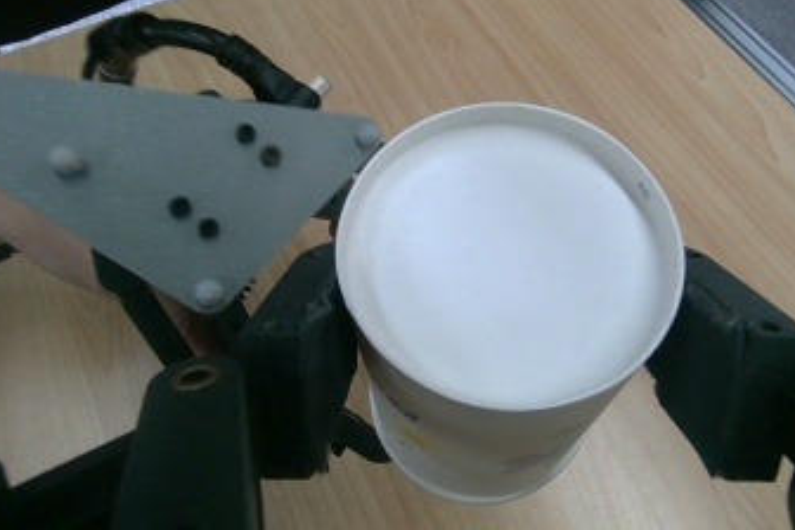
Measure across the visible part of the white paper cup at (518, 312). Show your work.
Real size ≈ 4.9 cm
Edge pixels: (353, 187), (619, 389)
Apparent size = √((619 - 353)² + (389 - 187)²) = 334 px
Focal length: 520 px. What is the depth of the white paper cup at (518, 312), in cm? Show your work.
Depth = focal length · real size / apparent size = 520 · 4.9 / 334 = 7.6 cm
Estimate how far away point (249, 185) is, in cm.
12.4
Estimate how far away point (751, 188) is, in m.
0.353
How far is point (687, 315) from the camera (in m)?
0.082
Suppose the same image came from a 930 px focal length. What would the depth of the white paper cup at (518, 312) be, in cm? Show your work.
Depth = focal length · real size / apparent size = 930 · 4.9 / 334 = 13.6 cm
